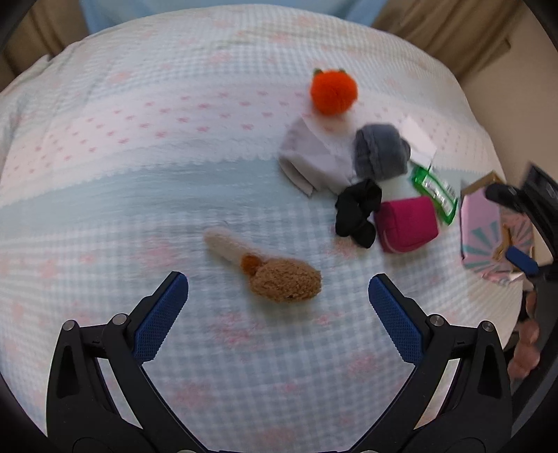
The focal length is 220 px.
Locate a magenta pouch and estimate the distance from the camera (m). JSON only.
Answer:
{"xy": [408, 223], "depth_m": 0.239}

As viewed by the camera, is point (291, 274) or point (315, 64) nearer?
point (291, 274)

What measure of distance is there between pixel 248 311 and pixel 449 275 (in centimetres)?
32.2

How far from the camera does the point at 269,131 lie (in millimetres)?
282

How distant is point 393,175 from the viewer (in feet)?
0.877

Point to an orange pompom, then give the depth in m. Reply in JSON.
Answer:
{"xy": [334, 91], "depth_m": 0.270}

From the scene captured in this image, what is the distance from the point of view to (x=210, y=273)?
0.213m

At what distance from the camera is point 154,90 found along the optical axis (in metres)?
0.270

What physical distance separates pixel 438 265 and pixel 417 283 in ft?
0.206

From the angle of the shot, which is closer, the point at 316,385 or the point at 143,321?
the point at 143,321

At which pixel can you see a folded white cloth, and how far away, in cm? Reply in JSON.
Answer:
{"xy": [314, 156], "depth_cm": 26.1}

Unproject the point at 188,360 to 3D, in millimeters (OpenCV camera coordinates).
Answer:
(-94, 151, 178)

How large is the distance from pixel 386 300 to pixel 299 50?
498mm

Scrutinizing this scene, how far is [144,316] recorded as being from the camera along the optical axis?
6.8cm

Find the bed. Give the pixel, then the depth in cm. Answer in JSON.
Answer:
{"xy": [139, 146], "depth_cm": 23.9}

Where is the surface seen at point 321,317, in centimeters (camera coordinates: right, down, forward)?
(4.9, 11.1, 21.9)

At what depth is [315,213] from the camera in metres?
0.257

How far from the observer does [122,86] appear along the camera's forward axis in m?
0.263

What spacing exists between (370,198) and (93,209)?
1.163 feet

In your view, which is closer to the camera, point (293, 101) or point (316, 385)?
point (316, 385)

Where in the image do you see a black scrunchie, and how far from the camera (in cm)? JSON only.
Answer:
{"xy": [357, 212], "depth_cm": 24.2}

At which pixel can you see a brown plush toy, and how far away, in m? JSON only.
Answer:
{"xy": [286, 280], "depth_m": 0.192}

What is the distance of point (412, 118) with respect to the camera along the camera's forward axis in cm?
38.3
